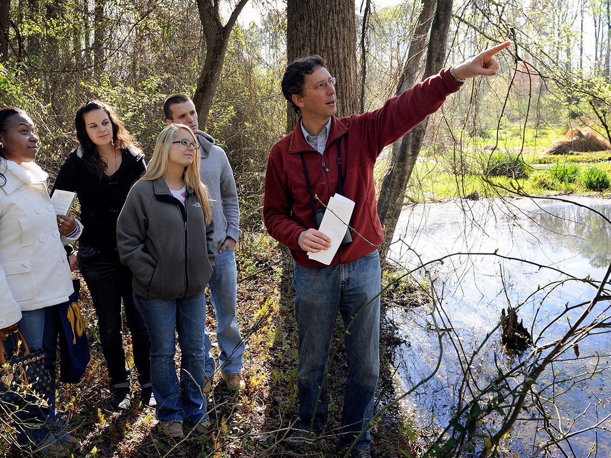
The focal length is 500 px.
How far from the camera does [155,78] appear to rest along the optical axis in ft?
22.7

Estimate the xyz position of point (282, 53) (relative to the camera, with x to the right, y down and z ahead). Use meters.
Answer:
(-0.40, -2.94, 8.33)

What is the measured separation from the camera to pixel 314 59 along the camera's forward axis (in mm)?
2683

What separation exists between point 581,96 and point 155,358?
376 cm

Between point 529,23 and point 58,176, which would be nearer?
point 58,176

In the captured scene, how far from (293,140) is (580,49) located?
241 inches

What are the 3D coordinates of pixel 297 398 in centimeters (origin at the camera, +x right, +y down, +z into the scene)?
(-6, 125, 366)

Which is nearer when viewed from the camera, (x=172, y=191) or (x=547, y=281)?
(x=172, y=191)

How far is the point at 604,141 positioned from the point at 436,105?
1928 cm

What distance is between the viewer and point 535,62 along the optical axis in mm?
5266

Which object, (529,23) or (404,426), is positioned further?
(529,23)

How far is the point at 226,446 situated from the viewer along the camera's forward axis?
8.56 feet

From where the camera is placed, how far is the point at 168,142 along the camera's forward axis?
2910 millimetres

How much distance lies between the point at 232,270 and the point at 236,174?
17.4ft

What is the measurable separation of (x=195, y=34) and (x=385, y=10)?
148 inches

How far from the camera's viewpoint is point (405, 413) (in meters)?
3.93

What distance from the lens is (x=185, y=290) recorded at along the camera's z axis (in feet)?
9.46

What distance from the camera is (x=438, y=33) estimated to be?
16.2 feet

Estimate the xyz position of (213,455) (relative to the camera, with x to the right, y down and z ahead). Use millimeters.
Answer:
(-525, 1286, 2801)

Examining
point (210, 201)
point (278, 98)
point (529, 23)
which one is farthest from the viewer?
point (278, 98)

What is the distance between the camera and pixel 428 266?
742cm

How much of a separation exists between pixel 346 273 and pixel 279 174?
0.67m

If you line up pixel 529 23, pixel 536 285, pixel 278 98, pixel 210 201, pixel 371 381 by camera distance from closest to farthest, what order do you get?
pixel 371 381 < pixel 210 201 < pixel 529 23 < pixel 536 285 < pixel 278 98
